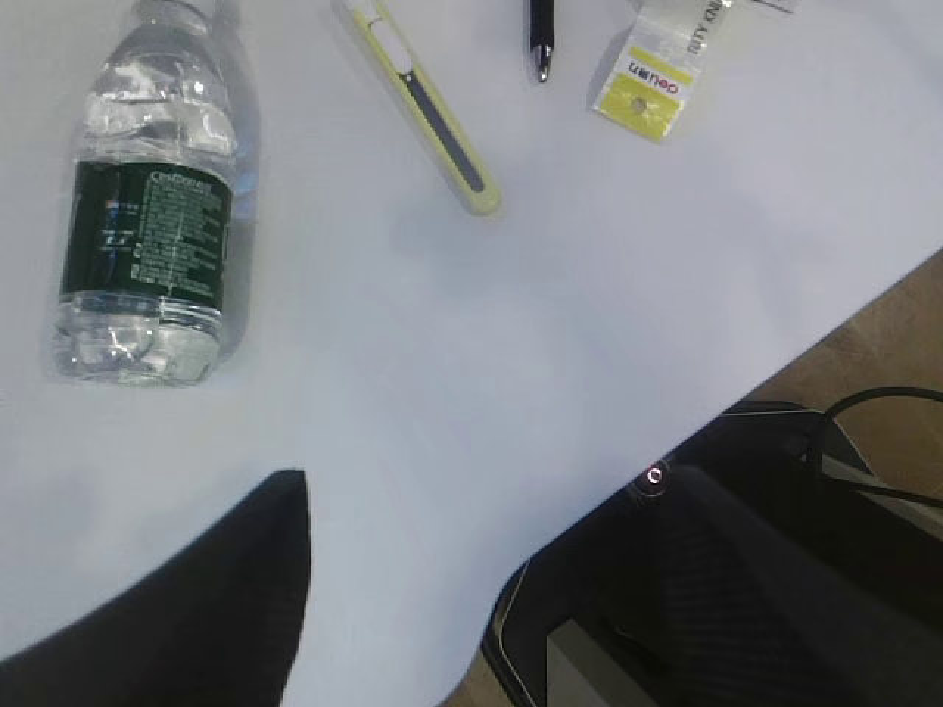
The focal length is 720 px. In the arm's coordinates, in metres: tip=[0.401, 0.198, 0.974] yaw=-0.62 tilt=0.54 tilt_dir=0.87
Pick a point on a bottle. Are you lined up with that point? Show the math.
Bottle: pixel (139, 323)
Spot straight below the gripper: (456, 481)
Offset right in the picture ≈ -0.121 m
Offset up in the picture ≈ 0.059 m
Picture right, in the arm's axes = (cos(yaw), sin(yaw)) = (cos(-0.62), sin(-0.62)) = (0.814, -0.581)
Picture up, in the arm's axes = (-sin(yaw), cos(yaw)) = (0.581, 0.814)
Move = offset right × picture right + offset up × picture up = -0.121 × (0.814, -0.581) + 0.059 × (0.581, 0.814) = (-0.064, 0.118) m
Target = tip + move = (0.401, 0.198) + (-0.064, 0.118) = (0.337, 0.316) m
Length of the move = √((-0.064)² + 0.118²) = 0.134 m
Lined up (within 0.02 m)? 0.134 ≥ 0.02, so no
